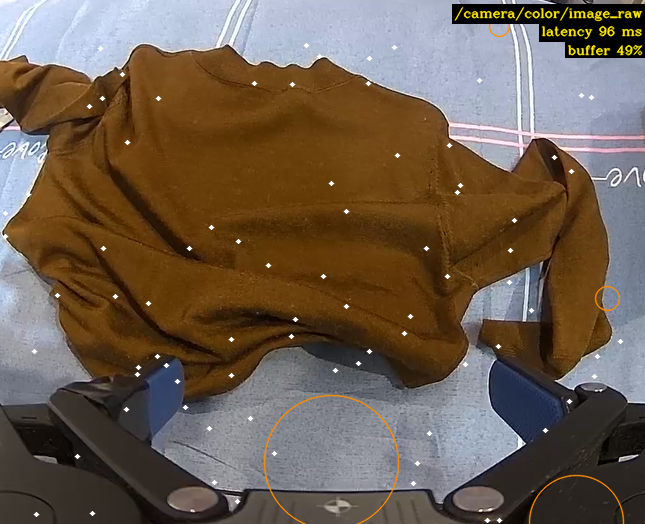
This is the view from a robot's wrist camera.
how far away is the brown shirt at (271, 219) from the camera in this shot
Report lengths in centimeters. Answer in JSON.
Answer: {"value_cm": 41.5}
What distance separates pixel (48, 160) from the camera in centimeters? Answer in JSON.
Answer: {"value_cm": 44.2}
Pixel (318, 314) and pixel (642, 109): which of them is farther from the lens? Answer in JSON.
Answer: {"value": "pixel (642, 109)"}
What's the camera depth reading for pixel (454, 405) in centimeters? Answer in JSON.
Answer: {"value_cm": 36.5}
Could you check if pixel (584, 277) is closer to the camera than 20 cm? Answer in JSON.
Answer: {"value": false}
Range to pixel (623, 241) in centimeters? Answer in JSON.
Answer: {"value_cm": 39.2}
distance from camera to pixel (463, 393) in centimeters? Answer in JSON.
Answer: {"value_cm": 36.8}
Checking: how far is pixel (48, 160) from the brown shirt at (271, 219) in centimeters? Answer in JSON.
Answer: {"value_cm": 25.1}
